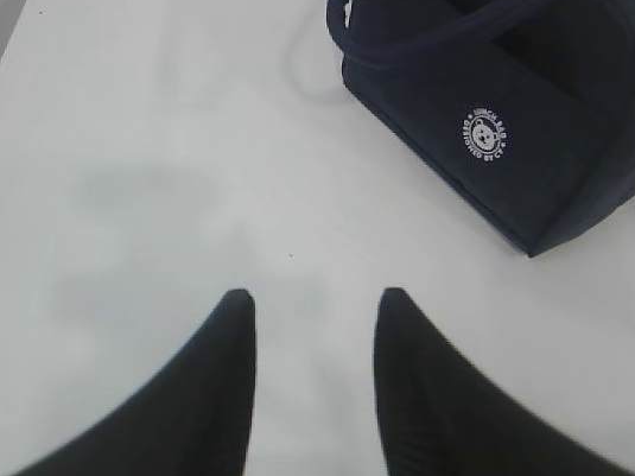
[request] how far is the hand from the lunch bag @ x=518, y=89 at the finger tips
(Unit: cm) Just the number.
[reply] 25.7
